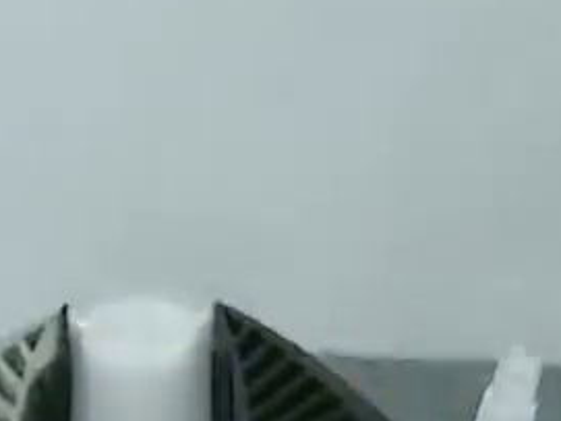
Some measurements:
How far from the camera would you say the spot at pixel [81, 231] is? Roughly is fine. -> 55 centimeters
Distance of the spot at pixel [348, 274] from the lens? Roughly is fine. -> 58 centimeters
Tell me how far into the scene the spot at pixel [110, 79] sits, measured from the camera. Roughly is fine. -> 49 centimeters
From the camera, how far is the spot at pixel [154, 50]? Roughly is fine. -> 48 centimeters
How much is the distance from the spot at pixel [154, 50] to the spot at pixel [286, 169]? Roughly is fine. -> 10 centimeters
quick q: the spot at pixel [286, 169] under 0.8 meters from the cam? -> yes
